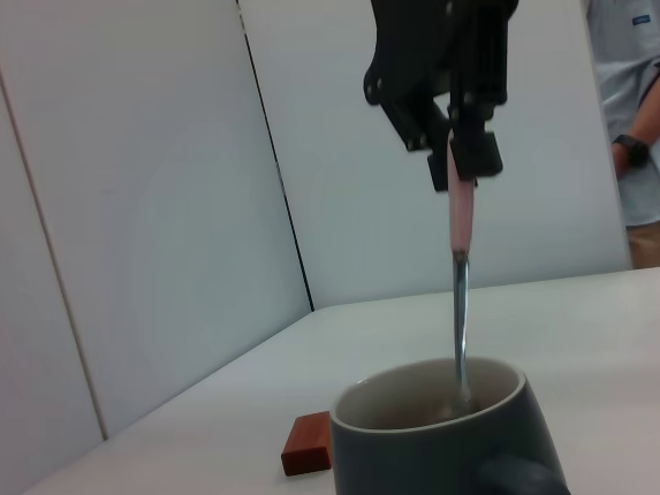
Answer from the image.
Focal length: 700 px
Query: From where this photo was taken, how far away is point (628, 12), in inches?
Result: Approximately 46.7 inches.
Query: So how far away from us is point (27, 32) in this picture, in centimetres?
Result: Somewhere near 60.4 centimetres.
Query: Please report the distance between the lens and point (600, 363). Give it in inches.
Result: It's 20.3 inches away.
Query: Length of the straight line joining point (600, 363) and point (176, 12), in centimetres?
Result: Around 57.9 centimetres, point to point.
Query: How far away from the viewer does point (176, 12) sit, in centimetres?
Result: Around 79.5 centimetres.
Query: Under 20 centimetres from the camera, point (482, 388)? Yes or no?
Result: No
